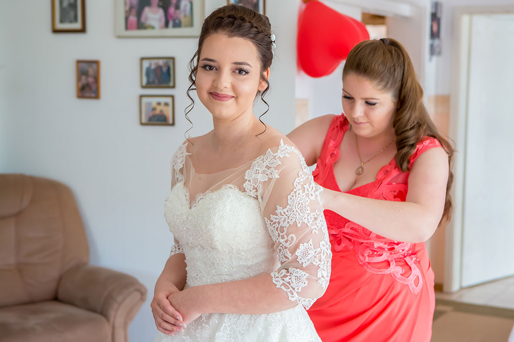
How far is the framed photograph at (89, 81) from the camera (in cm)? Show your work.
Edge pixels: (87, 60), (88, 98)
Actual size ≈ 23.5 cm
Size in the image = √((88 - 87)² + (98 - 60)²) = 38 px
Focal length ≈ 540 px
Distance = focal length · actual size / size in the image = 540 · 23.5 / 38 = 333.9 cm
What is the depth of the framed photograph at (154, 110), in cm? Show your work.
Edge pixels: (139, 110), (174, 110)
Actual size ≈ 20.5 cm
Size in the image = 174 - 139 = 35 px
Distance = focal length · actual size / size in the image = 540 · 20.5 / 35 = 316.3 cm
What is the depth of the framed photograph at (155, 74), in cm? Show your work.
Edge pixels: (140, 72), (174, 72)
Actual size ≈ 20.0 cm
Size in the image = 174 - 140 = 34 px
Distance = focal length · actual size / size in the image = 540 · 20.0 / 34 = 317.6 cm
